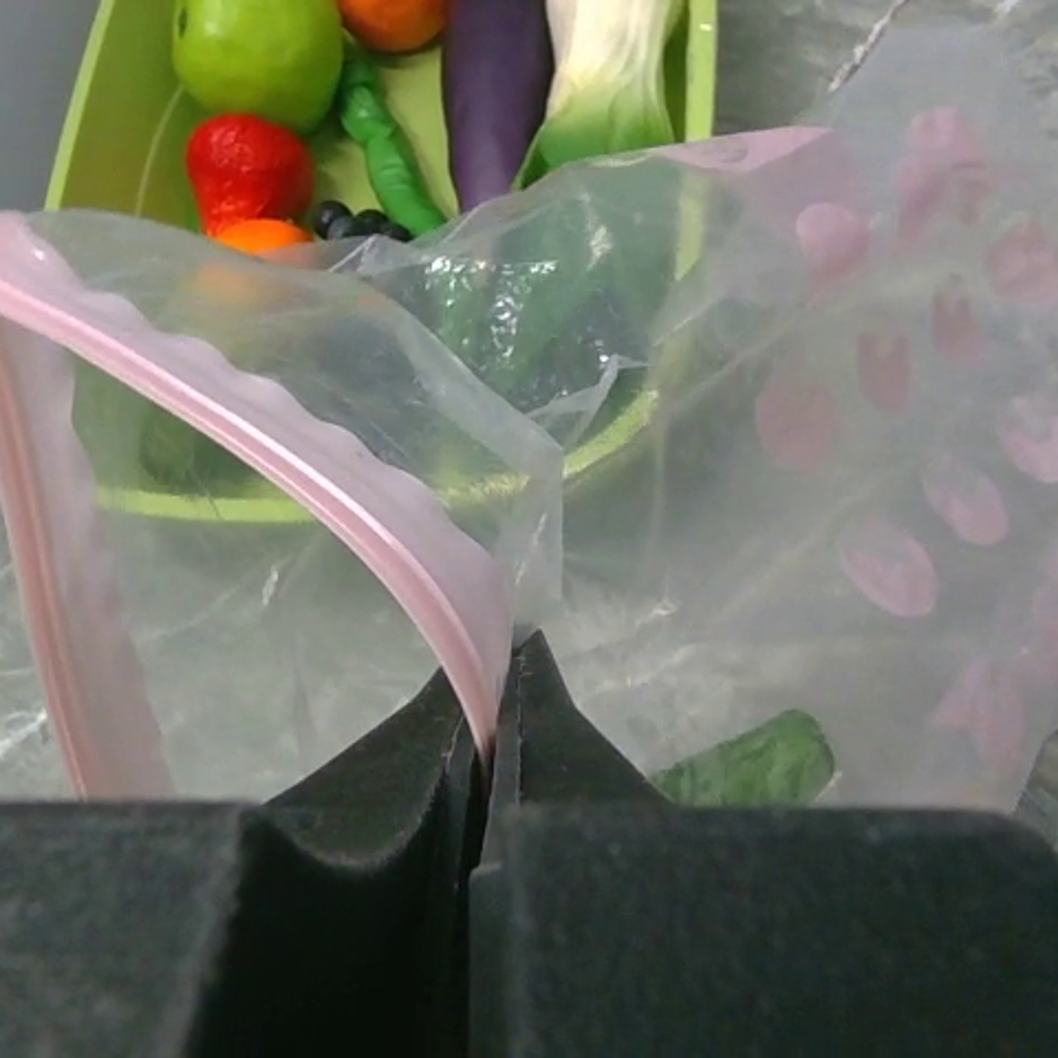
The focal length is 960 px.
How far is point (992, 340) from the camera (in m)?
0.34
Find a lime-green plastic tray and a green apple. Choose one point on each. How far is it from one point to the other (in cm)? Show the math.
Lime-green plastic tray: at (117, 170), depth ≈ 43.8 cm
Green apple: at (254, 45), depth ≈ 41.8 cm
Offset in the image plane ≈ 8.4 cm
Depth offset = 43.8 - 41.8 = 2.0 cm
Distance = √(offset in the image plane² + depth offset²) = √(8.4² + 2.0²) = 8.6 cm
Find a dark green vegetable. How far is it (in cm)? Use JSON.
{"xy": [371, 126], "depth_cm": 44.9}
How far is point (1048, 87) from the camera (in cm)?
38.2
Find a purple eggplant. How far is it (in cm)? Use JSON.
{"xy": [494, 49], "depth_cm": 41.2}
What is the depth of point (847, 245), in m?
0.32
